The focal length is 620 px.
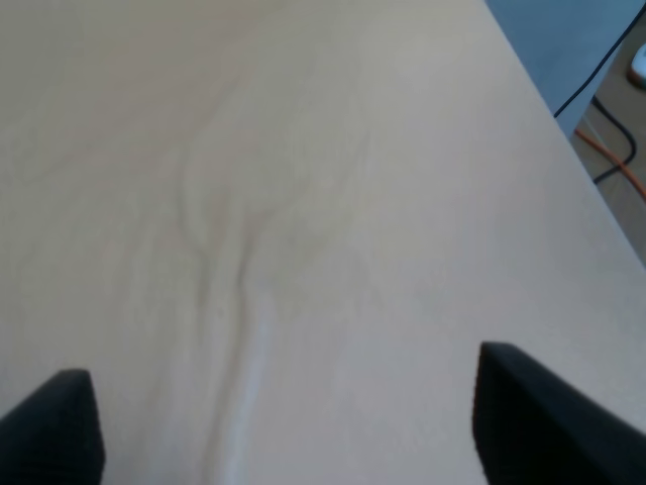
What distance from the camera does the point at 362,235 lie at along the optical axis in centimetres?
42.1

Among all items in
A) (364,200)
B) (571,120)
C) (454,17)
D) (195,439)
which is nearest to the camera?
(195,439)

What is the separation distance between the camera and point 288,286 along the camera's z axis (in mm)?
402

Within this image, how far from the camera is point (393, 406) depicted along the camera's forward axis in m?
0.365

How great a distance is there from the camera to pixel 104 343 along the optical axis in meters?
0.384

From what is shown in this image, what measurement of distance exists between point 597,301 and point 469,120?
16.3cm

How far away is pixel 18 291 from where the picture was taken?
0.401 meters

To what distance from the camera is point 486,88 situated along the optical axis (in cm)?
48.6

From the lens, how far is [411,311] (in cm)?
39.4

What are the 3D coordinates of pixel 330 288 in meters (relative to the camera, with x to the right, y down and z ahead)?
(0.001, 0.021, 0.402)

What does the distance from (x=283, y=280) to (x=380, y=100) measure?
170mm

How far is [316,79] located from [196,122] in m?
0.101

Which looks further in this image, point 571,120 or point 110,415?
point 571,120

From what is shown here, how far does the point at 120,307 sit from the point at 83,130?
0.152 meters

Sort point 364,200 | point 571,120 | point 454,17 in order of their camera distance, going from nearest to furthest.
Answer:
point 364,200 < point 454,17 < point 571,120

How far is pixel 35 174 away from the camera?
0.445 meters

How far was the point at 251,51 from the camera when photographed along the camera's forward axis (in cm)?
50.5

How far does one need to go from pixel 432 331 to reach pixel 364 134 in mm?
162

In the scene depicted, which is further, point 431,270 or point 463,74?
point 463,74

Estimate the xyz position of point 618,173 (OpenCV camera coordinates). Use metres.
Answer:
(0.653, -0.186, 1.413)

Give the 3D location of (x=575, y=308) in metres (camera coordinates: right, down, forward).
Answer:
(0.156, 0.034, 0.395)

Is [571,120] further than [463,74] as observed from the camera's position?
Yes

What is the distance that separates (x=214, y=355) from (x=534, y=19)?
2.192 feet
